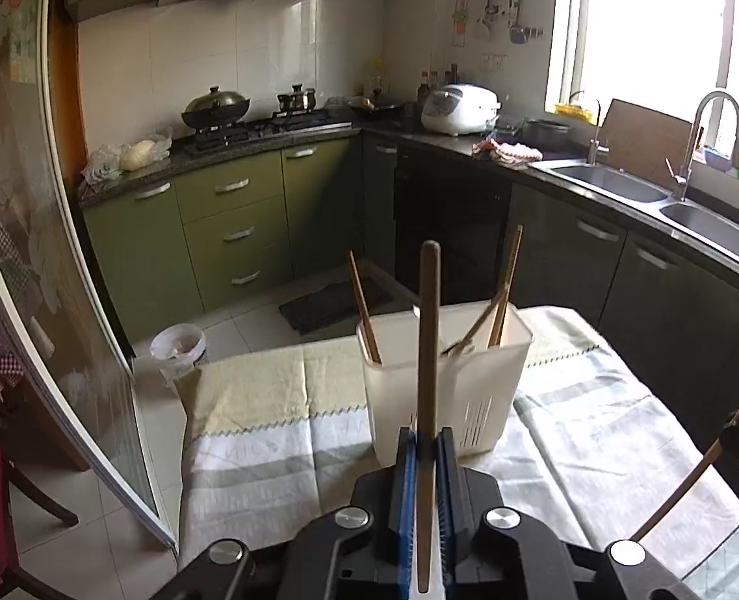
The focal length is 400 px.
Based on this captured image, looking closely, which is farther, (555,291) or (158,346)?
(158,346)

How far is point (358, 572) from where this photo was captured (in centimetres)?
6.3

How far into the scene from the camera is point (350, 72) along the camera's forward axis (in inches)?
82.90

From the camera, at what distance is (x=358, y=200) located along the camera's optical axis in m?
1.93

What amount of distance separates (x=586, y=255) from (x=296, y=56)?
6.046ft

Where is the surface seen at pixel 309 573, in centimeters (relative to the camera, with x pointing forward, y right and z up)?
(5.9, -1.2, -4.8)

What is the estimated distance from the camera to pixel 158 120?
1676 millimetres

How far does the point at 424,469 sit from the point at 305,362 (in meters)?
0.44

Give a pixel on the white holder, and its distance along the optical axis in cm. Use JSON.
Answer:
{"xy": [448, 385], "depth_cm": 31.9}

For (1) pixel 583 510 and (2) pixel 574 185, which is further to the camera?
(2) pixel 574 185

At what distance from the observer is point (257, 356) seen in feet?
1.81

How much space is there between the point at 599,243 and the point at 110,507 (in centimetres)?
172.9

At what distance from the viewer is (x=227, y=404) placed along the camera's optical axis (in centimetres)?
47.5

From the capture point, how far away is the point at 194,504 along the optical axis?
351 millimetres

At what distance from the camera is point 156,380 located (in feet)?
5.03

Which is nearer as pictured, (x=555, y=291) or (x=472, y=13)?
(x=555, y=291)

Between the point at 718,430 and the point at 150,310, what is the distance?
6.941 feet

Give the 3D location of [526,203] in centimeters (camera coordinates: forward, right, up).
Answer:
(110.8, 45.7, 29.8)
